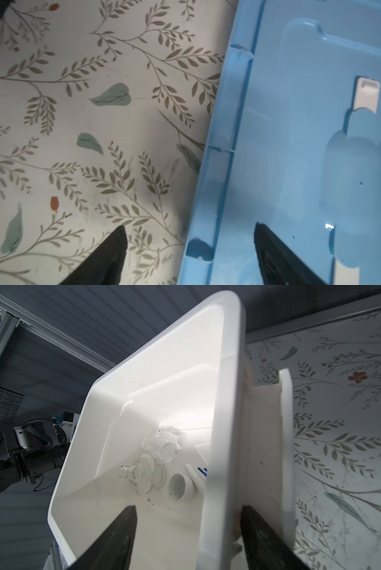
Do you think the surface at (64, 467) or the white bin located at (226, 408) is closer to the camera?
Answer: the white bin located at (226, 408)
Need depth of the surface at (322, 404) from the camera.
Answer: 20.5 cm
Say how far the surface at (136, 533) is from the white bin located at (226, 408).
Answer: 23.3 cm
